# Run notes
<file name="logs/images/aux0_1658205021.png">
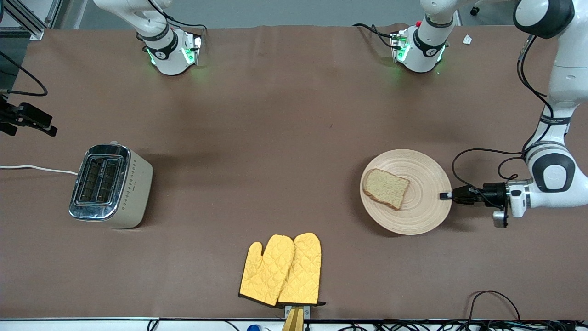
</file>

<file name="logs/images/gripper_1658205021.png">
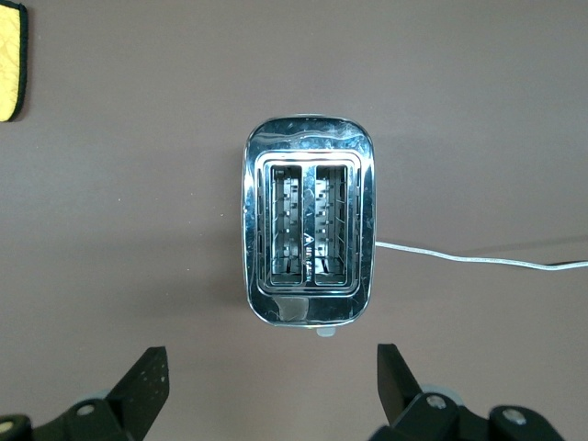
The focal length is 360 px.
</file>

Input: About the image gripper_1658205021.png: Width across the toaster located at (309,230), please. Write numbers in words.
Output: Fifteen centimetres
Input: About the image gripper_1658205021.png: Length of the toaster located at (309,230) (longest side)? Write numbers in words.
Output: Twenty-four centimetres
